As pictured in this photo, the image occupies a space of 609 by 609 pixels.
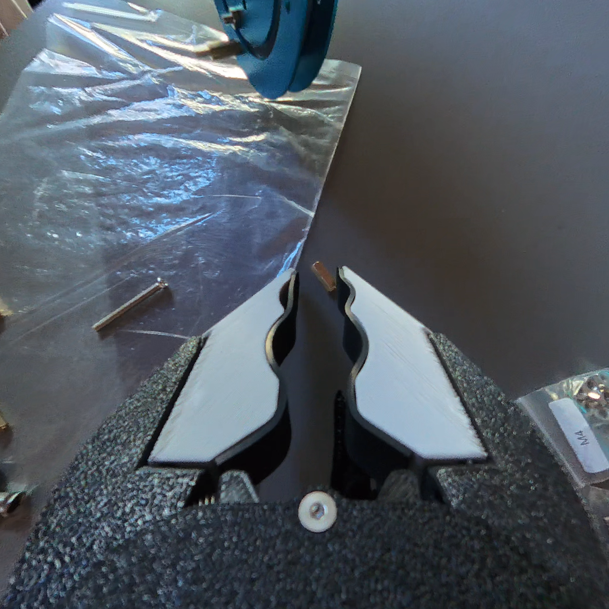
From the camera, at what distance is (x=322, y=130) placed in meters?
0.180

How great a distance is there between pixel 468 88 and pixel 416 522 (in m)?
0.227

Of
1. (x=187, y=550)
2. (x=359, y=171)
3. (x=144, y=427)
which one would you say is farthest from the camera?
(x=359, y=171)

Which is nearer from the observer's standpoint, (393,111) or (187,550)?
(187,550)

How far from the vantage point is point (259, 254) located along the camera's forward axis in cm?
16.5

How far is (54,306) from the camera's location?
16.0cm

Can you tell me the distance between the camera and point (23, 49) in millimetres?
193

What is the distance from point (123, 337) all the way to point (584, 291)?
0.229 metres

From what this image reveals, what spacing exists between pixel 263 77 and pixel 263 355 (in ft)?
0.420

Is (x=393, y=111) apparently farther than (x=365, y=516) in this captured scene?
Yes

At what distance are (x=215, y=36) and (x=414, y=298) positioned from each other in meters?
0.192

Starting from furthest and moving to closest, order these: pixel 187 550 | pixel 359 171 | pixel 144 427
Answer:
pixel 359 171 → pixel 144 427 → pixel 187 550

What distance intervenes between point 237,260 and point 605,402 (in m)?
0.187

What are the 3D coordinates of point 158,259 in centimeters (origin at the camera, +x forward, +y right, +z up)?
(16.4, -7.1, 2.3)

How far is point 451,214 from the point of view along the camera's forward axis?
169 millimetres

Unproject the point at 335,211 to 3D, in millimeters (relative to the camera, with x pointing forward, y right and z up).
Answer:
(170, 17, 49)

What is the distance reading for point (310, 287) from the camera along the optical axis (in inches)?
6.33

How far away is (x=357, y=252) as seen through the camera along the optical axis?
165 mm

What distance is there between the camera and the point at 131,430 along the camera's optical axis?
2.78 inches

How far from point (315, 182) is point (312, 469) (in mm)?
141

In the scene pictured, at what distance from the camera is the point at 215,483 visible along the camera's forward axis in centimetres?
6.5

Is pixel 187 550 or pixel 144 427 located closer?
pixel 187 550

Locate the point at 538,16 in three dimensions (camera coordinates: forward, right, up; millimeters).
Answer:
(198, 149, 184)
